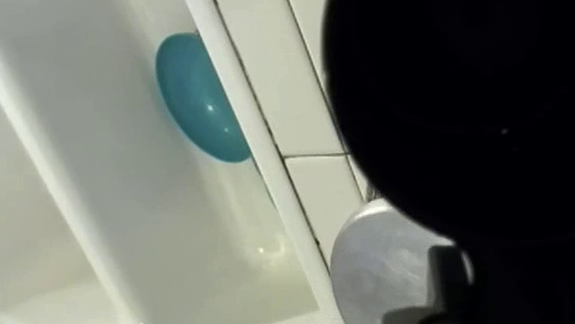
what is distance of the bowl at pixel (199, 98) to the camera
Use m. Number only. 0.810
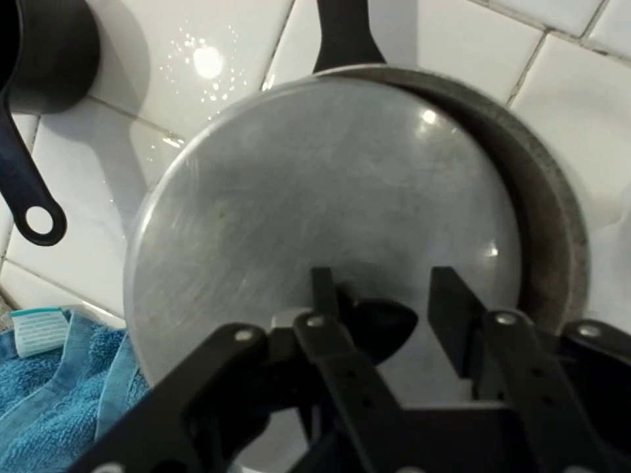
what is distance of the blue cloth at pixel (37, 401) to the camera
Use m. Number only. 0.254
